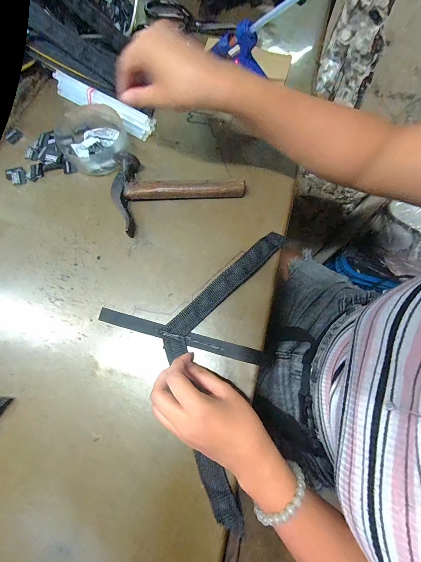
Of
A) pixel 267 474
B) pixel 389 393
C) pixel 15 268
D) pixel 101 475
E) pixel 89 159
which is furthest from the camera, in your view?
pixel 89 159

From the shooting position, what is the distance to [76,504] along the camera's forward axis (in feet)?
0.790

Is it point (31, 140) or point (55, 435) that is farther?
point (31, 140)

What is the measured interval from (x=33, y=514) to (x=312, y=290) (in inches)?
18.70

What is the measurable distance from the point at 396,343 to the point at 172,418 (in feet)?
0.682

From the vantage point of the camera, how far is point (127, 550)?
231mm

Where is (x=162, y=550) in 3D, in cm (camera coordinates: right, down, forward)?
(-4.7, 26.3, 23.5)

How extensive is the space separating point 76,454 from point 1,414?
0.101 metres

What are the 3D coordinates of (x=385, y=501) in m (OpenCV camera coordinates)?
(0.121, 0.152, 0.166)

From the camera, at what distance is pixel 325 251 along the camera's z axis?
2.426 ft

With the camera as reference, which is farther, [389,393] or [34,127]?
[34,127]

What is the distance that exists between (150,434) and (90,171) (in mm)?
369

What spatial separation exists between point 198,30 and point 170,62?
355 mm

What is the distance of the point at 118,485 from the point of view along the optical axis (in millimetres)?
248

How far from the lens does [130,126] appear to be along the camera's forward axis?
378 mm

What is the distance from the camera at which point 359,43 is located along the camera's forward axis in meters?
0.339

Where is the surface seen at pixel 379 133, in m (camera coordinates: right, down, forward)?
(0.175, -0.152, 0.248)

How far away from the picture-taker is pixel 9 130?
1.309 ft

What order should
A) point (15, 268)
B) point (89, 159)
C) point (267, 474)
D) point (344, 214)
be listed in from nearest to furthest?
point (267, 474)
point (15, 268)
point (89, 159)
point (344, 214)

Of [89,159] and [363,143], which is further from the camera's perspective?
[89,159]

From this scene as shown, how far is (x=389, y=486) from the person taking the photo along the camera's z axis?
6.58 inches

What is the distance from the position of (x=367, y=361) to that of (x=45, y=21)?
2.071ft

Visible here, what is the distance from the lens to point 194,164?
378 mm
